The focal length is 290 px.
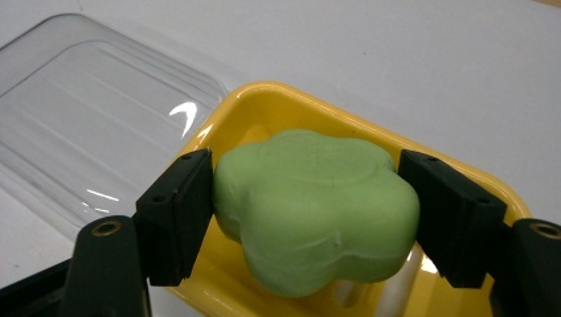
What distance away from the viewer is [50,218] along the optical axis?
0.135 meters

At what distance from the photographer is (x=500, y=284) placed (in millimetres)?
66

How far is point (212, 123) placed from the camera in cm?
12.1

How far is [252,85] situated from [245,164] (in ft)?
0.189

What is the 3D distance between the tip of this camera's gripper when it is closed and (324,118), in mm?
30

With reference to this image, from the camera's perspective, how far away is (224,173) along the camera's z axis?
3.29 inches

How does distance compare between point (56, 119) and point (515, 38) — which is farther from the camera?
point (515, 38)

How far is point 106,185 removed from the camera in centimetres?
14.3

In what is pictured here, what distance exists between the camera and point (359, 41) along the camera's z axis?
0.195 metres

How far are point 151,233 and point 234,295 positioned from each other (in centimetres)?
4.5

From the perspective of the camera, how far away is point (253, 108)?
13.3cm

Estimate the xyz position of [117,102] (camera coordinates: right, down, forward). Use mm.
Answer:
(-95, -33, 167)

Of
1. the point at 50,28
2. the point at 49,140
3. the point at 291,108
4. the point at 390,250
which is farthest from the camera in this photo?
the point at 50,28

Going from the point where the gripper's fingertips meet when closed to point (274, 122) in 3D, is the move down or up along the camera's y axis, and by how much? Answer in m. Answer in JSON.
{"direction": "up", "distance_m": 0.026}

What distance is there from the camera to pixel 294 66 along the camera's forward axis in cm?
18.3

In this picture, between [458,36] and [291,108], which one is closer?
[291,108]

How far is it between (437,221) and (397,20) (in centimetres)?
18.0

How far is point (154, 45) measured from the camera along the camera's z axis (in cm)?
18.9

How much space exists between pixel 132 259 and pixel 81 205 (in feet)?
0.350

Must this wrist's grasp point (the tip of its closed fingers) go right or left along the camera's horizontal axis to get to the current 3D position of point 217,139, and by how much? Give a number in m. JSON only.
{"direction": "left", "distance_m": 0.036}

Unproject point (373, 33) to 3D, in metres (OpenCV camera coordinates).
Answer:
(0.066, -0.088, 0.200)

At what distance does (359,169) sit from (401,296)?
0.070 metres

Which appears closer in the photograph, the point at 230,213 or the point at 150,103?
the point at 230,213

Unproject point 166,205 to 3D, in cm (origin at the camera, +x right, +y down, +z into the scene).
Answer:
(-2.6, 1.0, 6.5)

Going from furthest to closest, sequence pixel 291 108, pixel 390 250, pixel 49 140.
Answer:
pixel 49 140, pixel 291 108, pixel 390 250

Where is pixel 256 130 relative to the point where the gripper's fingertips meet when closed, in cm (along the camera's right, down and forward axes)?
(-2.0, -2.3, 2.8)

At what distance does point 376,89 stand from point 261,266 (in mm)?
141
